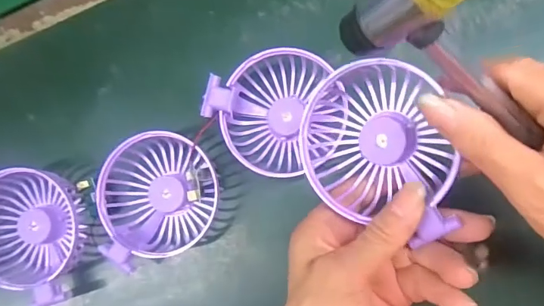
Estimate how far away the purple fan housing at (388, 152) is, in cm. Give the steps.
Edge pixels: (412, 65), (412, 247)
Actual size ≈ 10.7 cm
Apparent size = 247 − 65 = 182 px
Focal length ≈ 440 px
Distance = focal length × actual size / apparent size = 440 × 10.7 / 182 = 25.9 cm
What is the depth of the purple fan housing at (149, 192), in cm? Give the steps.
Edge pixels: (157, 130), (157, 259)
Actual size ≈ 9.7 cm
Apparent size = 259 − 130 = 129 px
Distance = focal length × actual size / apparent size = 440 × 9.7 / 129 = 33.1 cm
